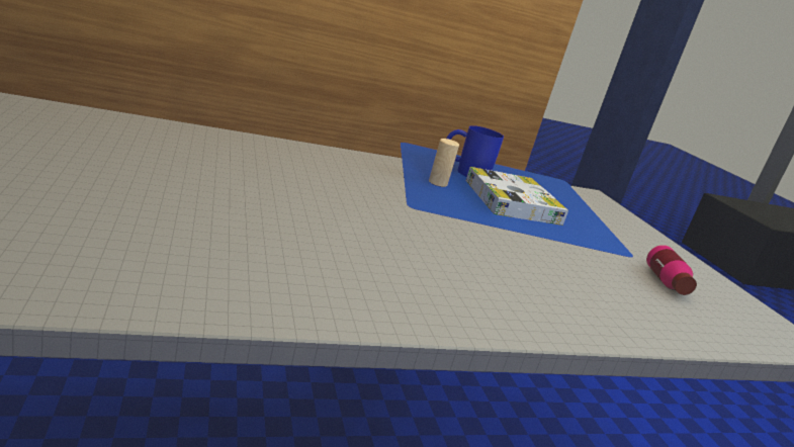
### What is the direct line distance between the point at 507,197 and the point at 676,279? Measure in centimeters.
28.8

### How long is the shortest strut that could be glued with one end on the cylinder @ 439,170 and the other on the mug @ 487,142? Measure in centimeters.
8.6

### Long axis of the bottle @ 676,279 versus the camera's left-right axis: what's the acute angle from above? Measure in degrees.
88

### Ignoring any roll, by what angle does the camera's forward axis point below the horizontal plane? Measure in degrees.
22

